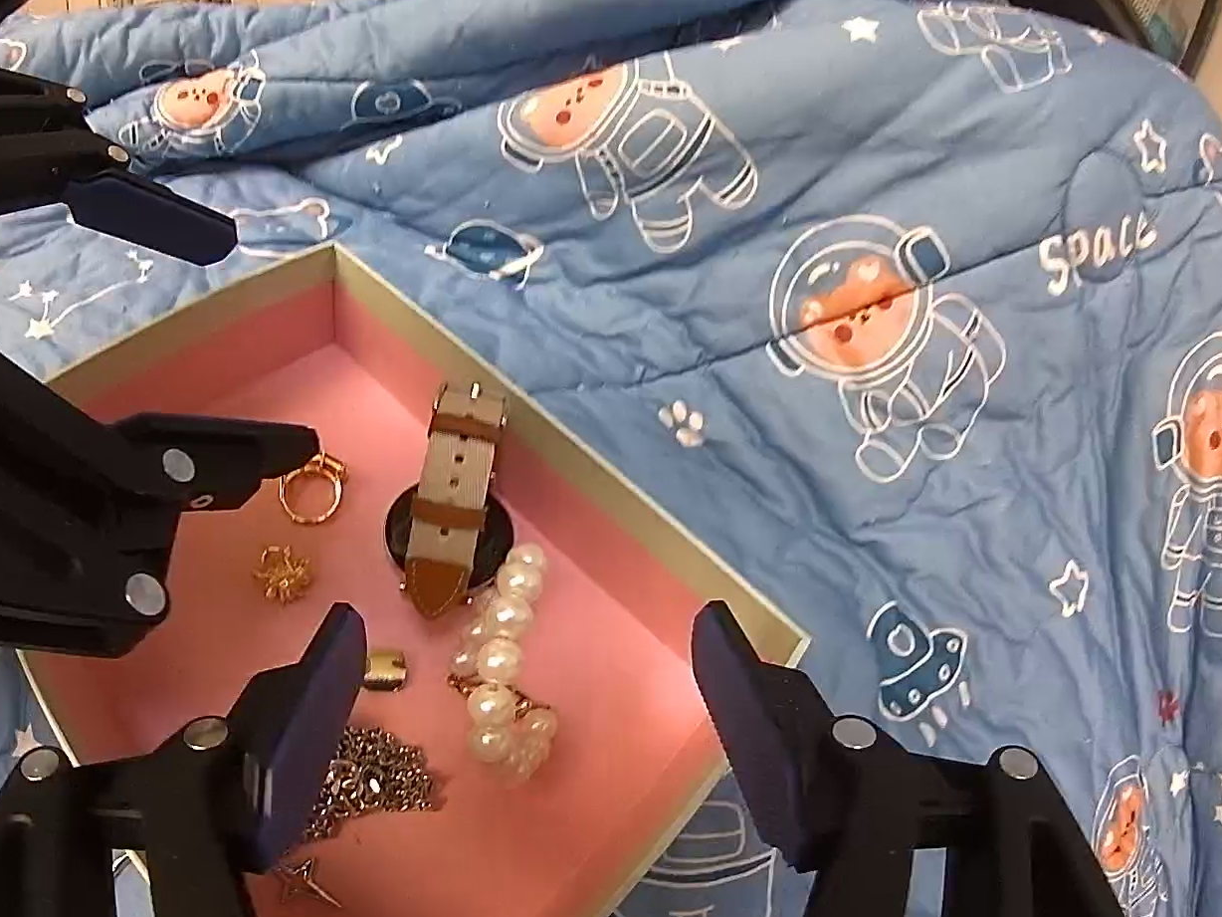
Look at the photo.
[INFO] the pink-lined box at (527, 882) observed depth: 13 cm
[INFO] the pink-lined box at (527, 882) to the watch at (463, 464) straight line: 11 cm
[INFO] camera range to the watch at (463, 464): 15 cm
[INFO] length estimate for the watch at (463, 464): 6 cm
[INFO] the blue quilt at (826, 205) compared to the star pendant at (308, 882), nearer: the star pendant
